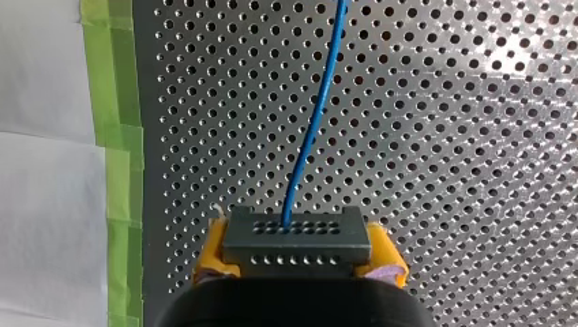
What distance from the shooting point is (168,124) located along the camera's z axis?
16.35 inches

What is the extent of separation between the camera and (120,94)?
1.345 feet

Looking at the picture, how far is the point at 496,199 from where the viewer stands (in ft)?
1.335

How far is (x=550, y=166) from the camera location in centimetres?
39.4

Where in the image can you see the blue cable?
[310, 136]

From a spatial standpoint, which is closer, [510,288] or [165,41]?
[165,41]

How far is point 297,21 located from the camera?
373mm

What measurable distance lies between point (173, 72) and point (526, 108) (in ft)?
1.091

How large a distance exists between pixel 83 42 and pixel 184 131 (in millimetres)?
125

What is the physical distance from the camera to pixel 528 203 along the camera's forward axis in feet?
1.331

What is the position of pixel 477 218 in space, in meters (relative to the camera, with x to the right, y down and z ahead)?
(0.190, 0.044, 0.418)

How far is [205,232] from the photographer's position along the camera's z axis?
45.4 centimetres

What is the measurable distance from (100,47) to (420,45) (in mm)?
301

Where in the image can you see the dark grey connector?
(296, 239)

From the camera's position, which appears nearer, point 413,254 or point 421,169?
point 421,169

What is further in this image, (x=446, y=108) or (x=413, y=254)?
(x=413, y=254)

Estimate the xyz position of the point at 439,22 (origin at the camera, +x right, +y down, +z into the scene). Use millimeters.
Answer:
(131, -134, 363)

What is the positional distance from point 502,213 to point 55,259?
0.500 meters

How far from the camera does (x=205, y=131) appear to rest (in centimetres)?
41.4
